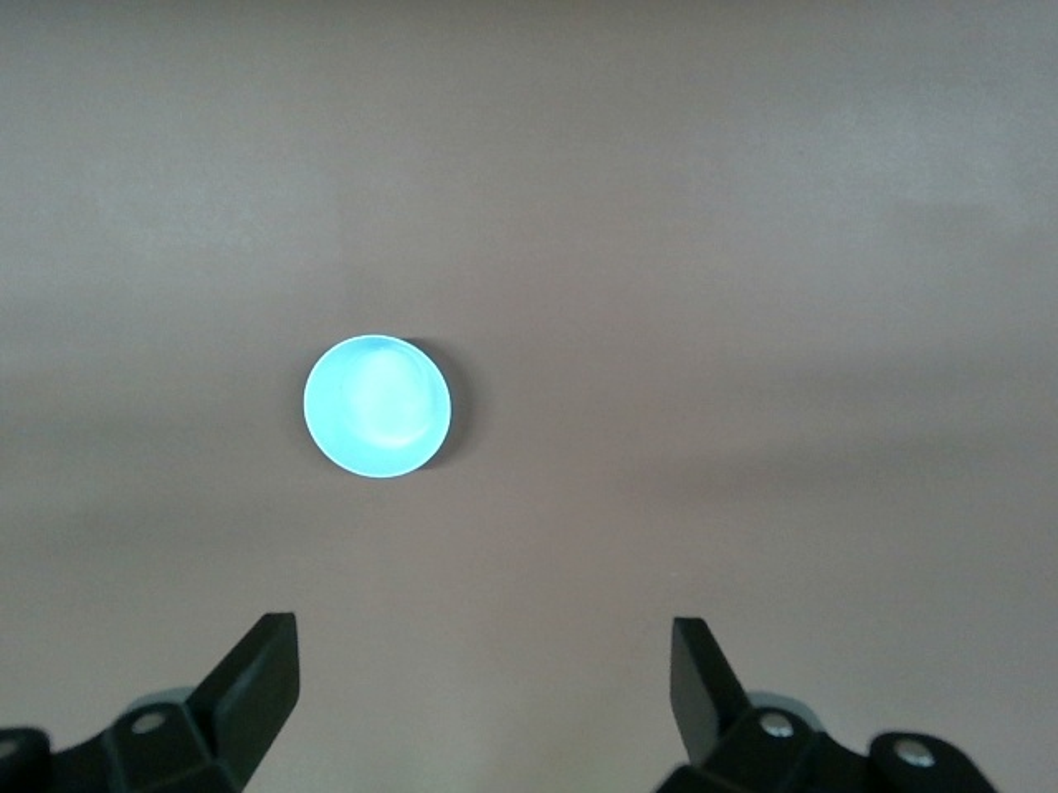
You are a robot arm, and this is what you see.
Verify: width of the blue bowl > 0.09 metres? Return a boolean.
True
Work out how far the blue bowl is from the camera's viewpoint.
Approximately 0.560 metres.
